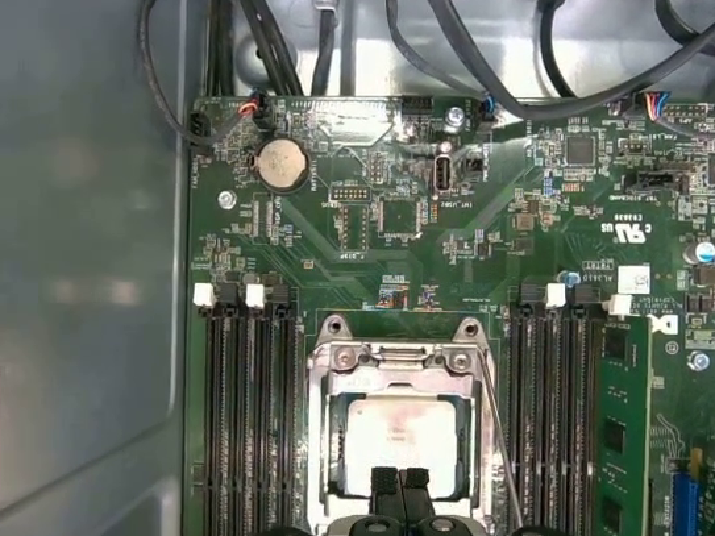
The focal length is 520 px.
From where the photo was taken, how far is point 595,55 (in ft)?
0.75

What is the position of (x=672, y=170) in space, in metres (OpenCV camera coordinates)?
(0.129, -0.040, 0.210)

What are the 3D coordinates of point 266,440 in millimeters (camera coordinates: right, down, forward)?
(-37, 71, 213)

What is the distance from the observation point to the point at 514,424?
0.21 meters

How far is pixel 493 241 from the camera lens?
0.21 meters

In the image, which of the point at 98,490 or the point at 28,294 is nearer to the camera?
the point at 28,294

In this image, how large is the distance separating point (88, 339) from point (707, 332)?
228 millimetres

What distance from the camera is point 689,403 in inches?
8.06

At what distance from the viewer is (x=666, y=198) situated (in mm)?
210

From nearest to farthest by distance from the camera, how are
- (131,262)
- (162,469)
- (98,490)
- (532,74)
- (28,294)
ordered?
(28,294) → (98,490) → (131,262) → (162,469) → (532,74)

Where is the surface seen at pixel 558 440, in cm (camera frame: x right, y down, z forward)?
(8.1, 6.9, 20.5)

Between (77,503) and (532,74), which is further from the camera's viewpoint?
(532,74)

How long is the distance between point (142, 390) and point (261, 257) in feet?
0.23

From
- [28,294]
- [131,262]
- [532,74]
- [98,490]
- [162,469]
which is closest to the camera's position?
[28,294]

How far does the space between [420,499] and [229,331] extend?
0.372 feet

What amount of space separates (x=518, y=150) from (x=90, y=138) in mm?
157

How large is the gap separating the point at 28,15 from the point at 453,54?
0.534ft

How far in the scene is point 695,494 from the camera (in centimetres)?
19.3

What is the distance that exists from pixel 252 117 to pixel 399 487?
0.15 meters

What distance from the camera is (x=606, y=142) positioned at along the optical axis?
21.3 centimetres

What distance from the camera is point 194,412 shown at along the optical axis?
217 mm

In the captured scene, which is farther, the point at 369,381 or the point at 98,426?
the point at 369,381

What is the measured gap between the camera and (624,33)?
0.23 m
